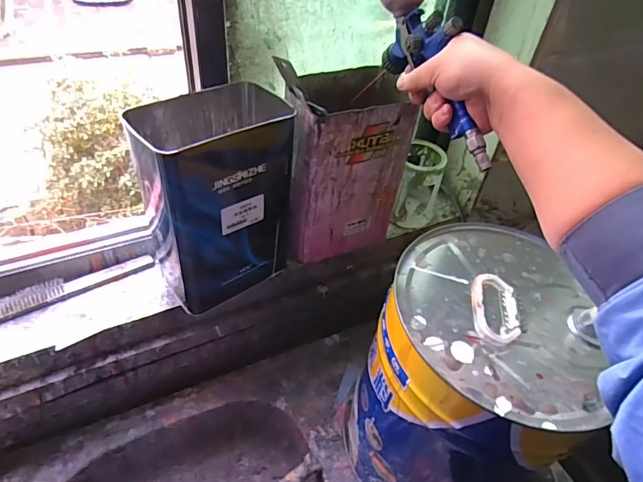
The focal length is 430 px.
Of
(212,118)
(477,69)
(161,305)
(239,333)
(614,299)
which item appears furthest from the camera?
(239,333)

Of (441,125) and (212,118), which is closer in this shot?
(441,125)

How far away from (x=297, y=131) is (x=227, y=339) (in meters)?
0.346

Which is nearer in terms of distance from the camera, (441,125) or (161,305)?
(441,125)

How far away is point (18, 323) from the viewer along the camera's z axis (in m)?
0.552

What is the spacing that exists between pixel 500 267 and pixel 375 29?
37.5 cm

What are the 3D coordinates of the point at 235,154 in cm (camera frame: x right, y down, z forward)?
(-9.4, -9.4, 47.5)

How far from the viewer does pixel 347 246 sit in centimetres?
68.7

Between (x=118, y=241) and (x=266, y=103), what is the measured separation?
0.312 m

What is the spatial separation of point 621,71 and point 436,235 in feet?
3.838

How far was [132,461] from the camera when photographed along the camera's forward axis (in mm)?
668

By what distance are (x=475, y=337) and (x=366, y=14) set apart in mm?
448

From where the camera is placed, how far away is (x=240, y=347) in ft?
2.303

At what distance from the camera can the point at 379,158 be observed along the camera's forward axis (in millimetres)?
588

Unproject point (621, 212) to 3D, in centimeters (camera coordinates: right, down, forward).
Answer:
(20.5, -2.0, 29.7)

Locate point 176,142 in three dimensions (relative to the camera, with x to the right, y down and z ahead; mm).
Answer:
(-177, -120, 529)

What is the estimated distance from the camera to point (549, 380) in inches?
15.90

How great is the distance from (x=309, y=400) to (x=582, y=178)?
546mm

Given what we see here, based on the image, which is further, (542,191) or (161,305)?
(161,305)

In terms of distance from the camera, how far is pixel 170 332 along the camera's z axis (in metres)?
0.621

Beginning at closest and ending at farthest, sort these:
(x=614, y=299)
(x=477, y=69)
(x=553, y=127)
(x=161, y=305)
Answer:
(x=614, y=299) → (x=553, y=127) → (x=477, y=69) → (x=161, y=305)

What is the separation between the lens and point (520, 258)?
1.686 ft

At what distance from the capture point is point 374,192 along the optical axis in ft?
2.063
